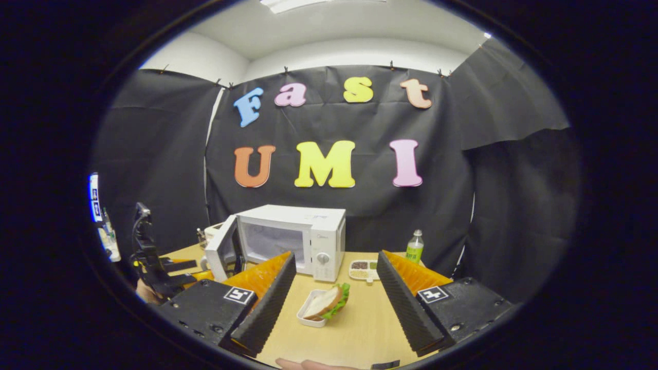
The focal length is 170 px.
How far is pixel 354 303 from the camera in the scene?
380 millimetres

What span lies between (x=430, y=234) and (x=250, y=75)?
195.6 cm

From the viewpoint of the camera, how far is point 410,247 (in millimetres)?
518

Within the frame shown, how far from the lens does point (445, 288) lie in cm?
6.0

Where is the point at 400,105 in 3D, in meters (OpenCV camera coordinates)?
(0.440, -0.599, 0.857)

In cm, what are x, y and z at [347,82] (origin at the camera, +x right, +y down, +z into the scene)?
(11.1, -82.3, 90.3)

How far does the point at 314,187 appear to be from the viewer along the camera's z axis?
979 mm

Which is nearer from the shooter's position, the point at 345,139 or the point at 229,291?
the point at 229,291

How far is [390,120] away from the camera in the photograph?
2.868 feet

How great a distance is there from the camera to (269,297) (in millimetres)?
72

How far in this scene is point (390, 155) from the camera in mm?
884

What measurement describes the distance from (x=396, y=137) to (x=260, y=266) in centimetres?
98.4

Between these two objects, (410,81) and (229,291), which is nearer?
(229,291)

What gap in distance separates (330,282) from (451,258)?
82.4 centimetres

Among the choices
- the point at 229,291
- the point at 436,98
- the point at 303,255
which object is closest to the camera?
the point at 229,291

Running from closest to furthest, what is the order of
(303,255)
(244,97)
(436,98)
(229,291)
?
1. (229,291)
2. (303,255)
3. (436,98)
4. (244,97)

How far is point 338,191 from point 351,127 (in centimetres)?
45.0

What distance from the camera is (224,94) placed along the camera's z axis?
0.931m

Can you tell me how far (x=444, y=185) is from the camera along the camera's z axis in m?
0.801

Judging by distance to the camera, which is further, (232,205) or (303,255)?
(232,205)

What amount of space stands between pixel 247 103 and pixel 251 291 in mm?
1302

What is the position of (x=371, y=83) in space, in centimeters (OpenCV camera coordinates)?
(28.4, -82.9, 89.9)

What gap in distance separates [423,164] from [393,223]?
0.424 m
